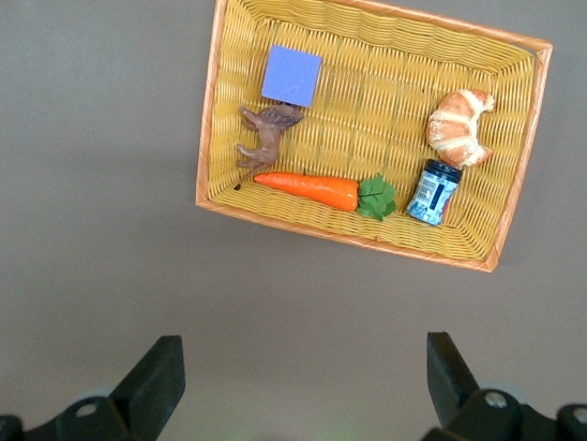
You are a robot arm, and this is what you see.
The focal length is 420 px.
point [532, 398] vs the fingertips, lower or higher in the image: lower
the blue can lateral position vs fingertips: 14.8 centimetres right
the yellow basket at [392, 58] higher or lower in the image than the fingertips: higher
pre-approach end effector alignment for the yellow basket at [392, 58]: 9.0 centimetres right, 18.3 centimetres up
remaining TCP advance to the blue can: 36.1 centimetres
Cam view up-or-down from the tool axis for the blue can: up
